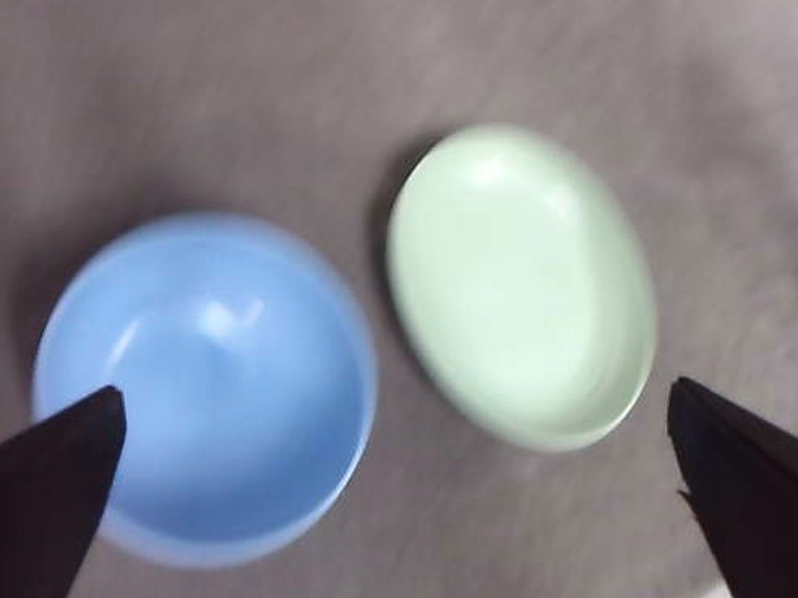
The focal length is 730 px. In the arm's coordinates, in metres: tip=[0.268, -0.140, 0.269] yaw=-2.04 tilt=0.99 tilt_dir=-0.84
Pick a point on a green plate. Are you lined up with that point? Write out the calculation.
Green plate: pixel (523, 294)
Going straight down, the gripper lands at: (120, 565)
Offset right in the picture: about 0.212 m
Offset up in the picture: about 0.164 m
Picture right, in the arm's axes = (cos(yaw), sin(yaw)) = (cos(-2.04), sin(-2.04)) = (-0.452, -0.892)
Picture up, in the arm's axes = (-sin(yaw), cos(yaw)) = (0.892, -0.452)
Move = offset right * picture right + offset up * picture up = 0.212 * (-0.452, -0.892) + 0.164 * (0.892, -0.452) = (0.050, -0.263) m
Target = tip + move = (0.268, -0.140) + (0.050, -0.263) = (0.318, -0.403) m
Distance to move = sqrt(0.050^2 + (-0.263)^2) = 0.268 m
Lined up (within 0.02 m)? 0.268 >= 0.02, so no
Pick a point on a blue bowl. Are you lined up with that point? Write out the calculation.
Blue bowl: pixel (231, 337)
Going straight down, the gripper lands at: (120, 565)
Offset right in the picture: about 0.029 m
Offset up in the picture: about 0.100 m
Picture right, in the arm's axes = (cos(yaw), sin(yaw)) = (cos(-2.04), sin(-2.04)) = (-0.452, -0.892)
Picture up, in the arm's axes = (-sin(yaw), cos(yaw)) = (0.892, -0.452)
Move = offset right * picture right + offset up * picture up = 0.029 * (-0.452, -0.892) + 0.100 * (0.892, -0.452) = (0.076, -0.071) m
Target = tip + move = (0.268, -0.140) + (0.076, -0.071) = (0.344, -0.211) m
Distance to move = sqrt(0.076^2 + (-0.071)^2) = 0.104 m
Lined up (within 0.02 m)? 0.104 >= 0.02, so no
